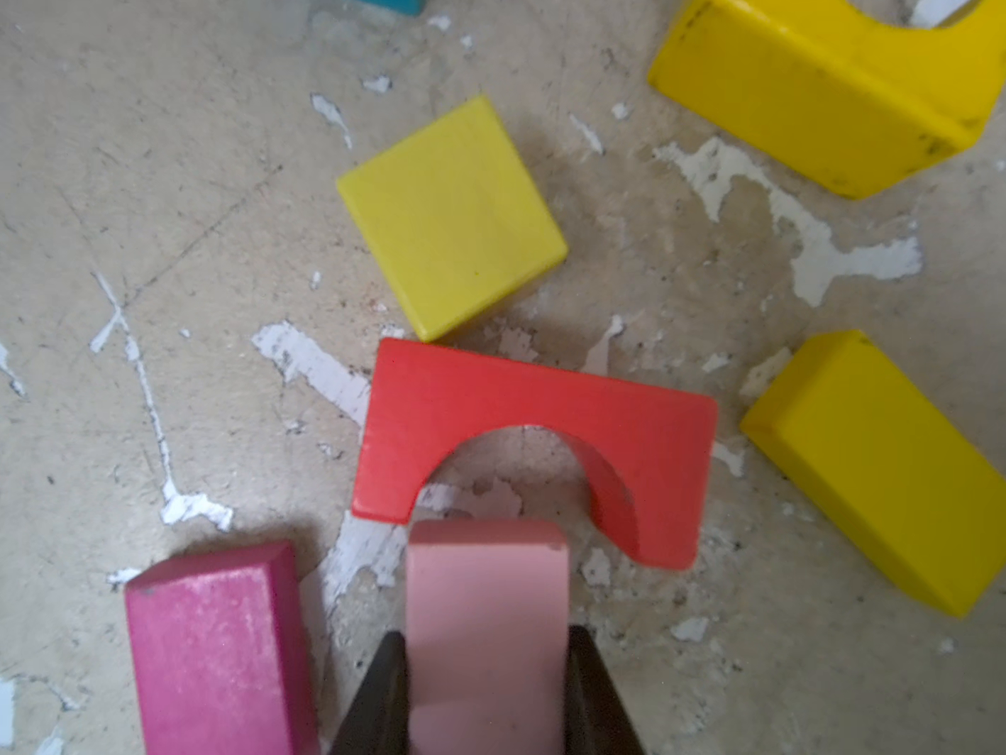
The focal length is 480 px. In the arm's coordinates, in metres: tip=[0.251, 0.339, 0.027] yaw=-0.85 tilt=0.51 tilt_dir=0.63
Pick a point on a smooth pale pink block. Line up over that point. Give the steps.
Smooth pale pink block: at (487, 573)
Spot straight below the gripper: (469, 664)
Error right in the picture ≈ 0.003 m
Error up in the picture ≈ 0.019 m
Picture right, in the arm's axes = (cos(yaw), sin(yaw)) = (cos(-0.85), sin(-0.85)) = (0.660, -0.751)
Picture up, in the arm's axes = (-sin(yaw), cos(yaw)) = (0.751, 0.660)
Move = error right · picture right + error up · picture up = 0.003 · (0.660, -0.751) + 0.019 · (0.751, 0.660) = (0.016, 0.010) m
Goal = tip + move = (0.251, 0.339) + (0.016, 0.010) = (0.267, 0.349) m
Length of the move = √(0.016² + 0.010²) = 0.019 m
Lined up before moving (within 0.02 m)? 0.019 < 0.02, so yes
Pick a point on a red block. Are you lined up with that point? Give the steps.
Red block: at (639, 431)
Spot straight below the gripper: (469, 664)
Error right in the picture ≈ 0.030 m
Error up in the picture ≈ 0.043 m
Picture right, in the arm's axes = (cos(yaw), sin(yaw)) = (cos(-0.85), sin(-0.85)) = (0.660, -0.751)
Picture up, in the arm's axes = (-sin(yaw), cos(yaw)) = (0.751, 0.660)
Move = error right · picture right + error up · picture up = 0.030 · (0.660, -0.751) + 0.043 · (0.751, 0.660) = (0.052, 0.006) m
Goal = tip + move = (0.251, 0.339) + (0.052, 0.006) = (0.303, 0.345) m
Length of the move = √(0.052² + 0.006²) = 0.052 m
Lined up (within 0.02 m)? 0.052 ≥ 0.02, so no
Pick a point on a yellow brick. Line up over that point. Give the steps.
Yellow brick: at (842, 422)
Spot straight below the gripper: (469, 664)
Error right in the picture ≈ 0.080 m
Error up in the picture ≈ 0.043 m
Picture right, in the arm's axes = (cos(yaw), sin(yaw)) = (cos(-0.85), sin(-0.85)) = (0.660, -0.751)
Picture up, in the arm's axes = (-sin(yaw), cos(yaw)) = (0.751, 0.660)
Move = error right · picture right + error up · picture up = 0.080 · (0.660, -0.751) + 0.043 · (0.751, 0.660) = (0.085, -0.032) m
Goal = tip + move = (0.251, 0.339) + (0.085, -0.032) = (0.336, 0.307) m
Length of the move = √(0.085² + (-0.032)²) = 0.091 m
Lined up before moving (within 0.02 m)? 0.091 ≥ 0.02, so no
